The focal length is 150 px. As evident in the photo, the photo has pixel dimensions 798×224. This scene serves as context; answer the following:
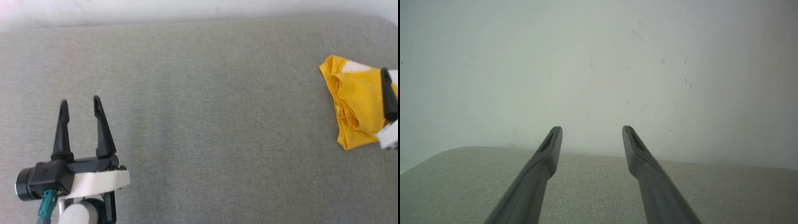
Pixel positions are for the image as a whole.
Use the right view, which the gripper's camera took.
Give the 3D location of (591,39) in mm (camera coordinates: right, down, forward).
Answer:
(-20, -205, 434)

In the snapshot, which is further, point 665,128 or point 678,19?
point 665,128

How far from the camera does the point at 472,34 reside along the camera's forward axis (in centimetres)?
44.0

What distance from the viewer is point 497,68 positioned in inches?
18.71

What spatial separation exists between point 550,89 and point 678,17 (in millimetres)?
421

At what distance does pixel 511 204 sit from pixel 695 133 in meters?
0.59

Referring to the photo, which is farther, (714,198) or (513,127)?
(513,127)

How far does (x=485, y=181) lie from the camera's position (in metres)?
0.30

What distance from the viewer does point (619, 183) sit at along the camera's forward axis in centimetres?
31.9

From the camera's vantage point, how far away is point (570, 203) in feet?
0.87

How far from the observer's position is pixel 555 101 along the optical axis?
19.85 inches

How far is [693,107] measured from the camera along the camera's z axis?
489 mm

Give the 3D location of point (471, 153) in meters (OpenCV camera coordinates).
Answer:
(-0.342, 0.111, 0.411)

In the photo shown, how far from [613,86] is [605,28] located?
163mm

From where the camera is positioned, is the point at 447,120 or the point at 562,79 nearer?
the point at 562,79

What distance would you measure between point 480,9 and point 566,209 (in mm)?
554

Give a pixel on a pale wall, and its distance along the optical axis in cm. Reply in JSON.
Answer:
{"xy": [586, 61], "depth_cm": 45.6}

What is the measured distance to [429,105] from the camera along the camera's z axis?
53.1 cm
